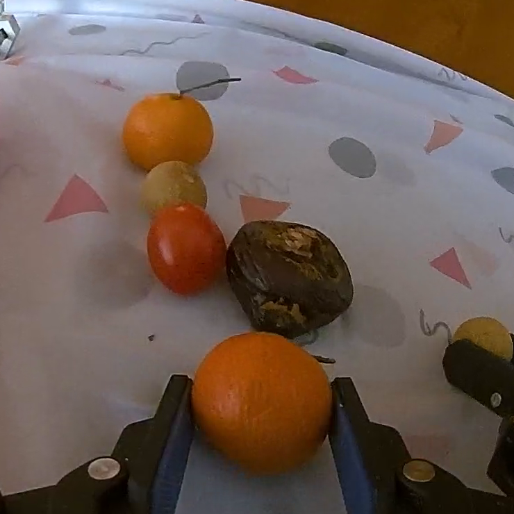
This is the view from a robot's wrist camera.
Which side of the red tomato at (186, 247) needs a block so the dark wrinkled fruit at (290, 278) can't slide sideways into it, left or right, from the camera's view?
right
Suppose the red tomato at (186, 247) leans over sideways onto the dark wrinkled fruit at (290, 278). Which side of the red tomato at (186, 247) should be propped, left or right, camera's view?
right
